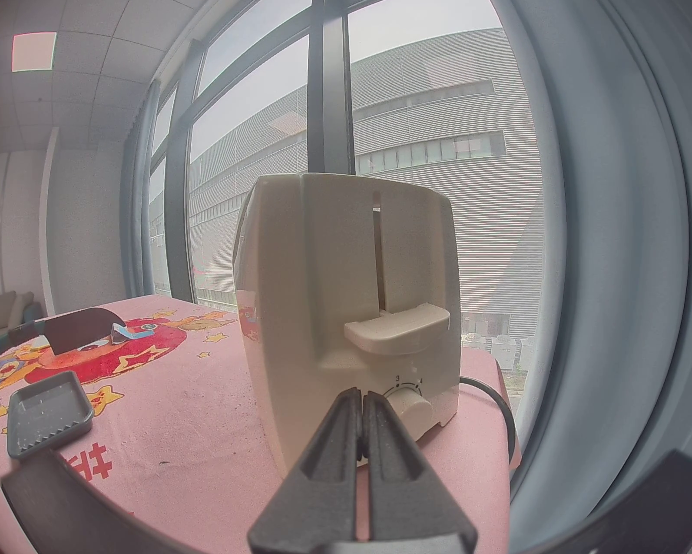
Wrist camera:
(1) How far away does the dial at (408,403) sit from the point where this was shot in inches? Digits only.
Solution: 3.8
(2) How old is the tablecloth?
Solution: Can't tell from a photo.
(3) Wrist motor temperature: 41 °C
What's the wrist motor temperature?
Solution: 41 °C
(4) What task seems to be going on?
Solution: The gripper seems to be reaching for the controls on the front of a toaster.
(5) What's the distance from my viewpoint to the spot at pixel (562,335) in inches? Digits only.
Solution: 10.8
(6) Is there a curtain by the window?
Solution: Yes, there is a curtain by the window.
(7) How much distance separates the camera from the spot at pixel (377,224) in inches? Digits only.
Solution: 4.2
